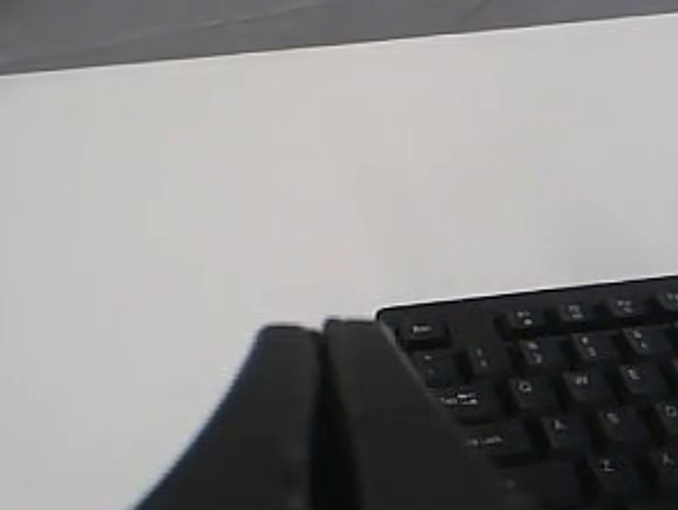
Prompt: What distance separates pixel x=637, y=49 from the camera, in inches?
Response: 25.2 inches

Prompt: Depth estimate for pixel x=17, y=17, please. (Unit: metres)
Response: 0.919 metres

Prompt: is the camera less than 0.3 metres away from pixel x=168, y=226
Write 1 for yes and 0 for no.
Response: 0

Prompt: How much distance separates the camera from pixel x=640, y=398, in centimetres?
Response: 37.4 centimetres

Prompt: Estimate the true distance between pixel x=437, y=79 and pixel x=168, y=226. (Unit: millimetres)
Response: 187 millimetres

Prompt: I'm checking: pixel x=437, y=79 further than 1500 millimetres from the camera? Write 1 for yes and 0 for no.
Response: 0

